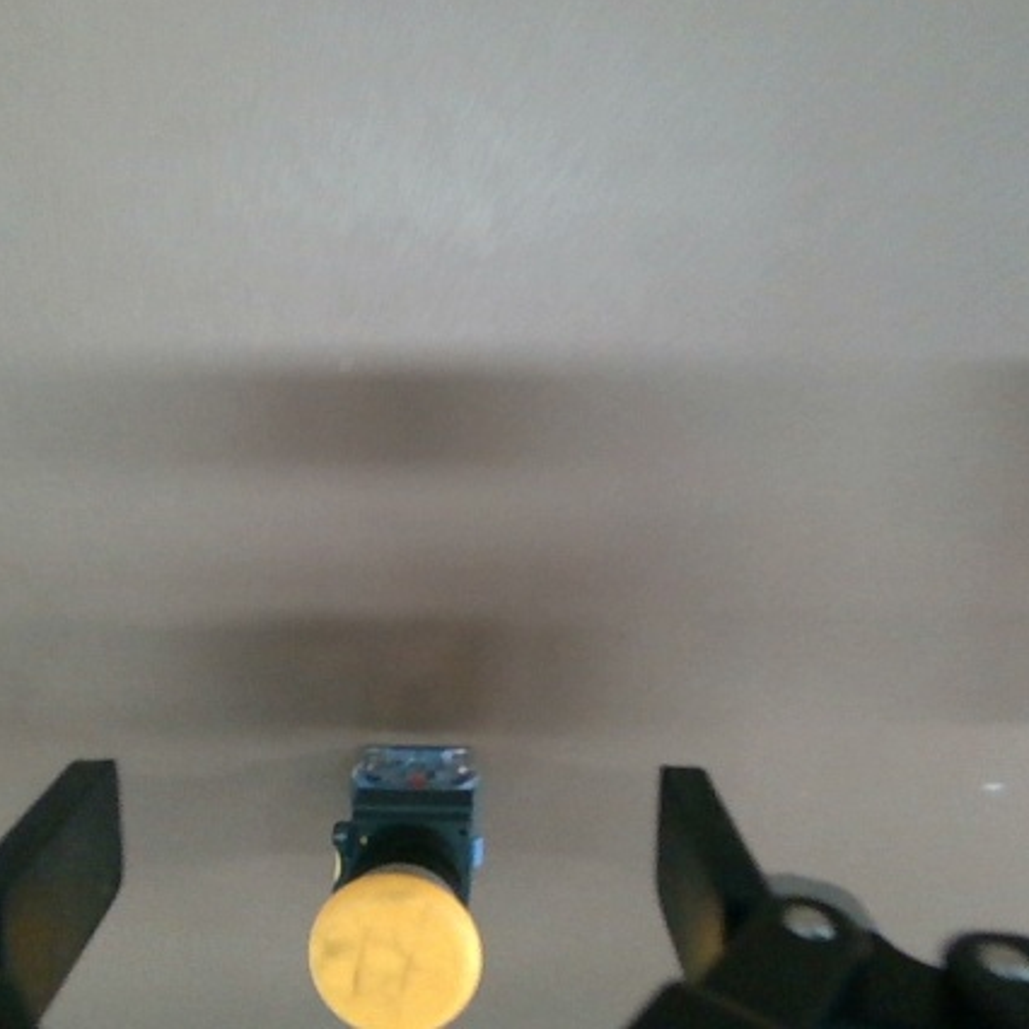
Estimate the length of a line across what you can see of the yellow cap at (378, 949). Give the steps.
True size ≈ 3.7 cm
Opposite edges: (310, 949), (479, 949)
Apparent size = 479 - 310 = 169 px
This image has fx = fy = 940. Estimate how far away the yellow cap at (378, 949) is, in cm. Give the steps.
Distance from the camera = focal length · true size / apparent size = 940 · 3.7 / 169 = 20.6 cm
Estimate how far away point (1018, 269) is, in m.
0.262
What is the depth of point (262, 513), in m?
0.268
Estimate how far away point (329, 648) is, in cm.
27.4
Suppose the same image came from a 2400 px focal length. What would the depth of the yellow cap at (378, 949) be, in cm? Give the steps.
Distance from the camera = focal length · true size / apparent size = 2400 · 3.7 / 169 = 52.5 cm
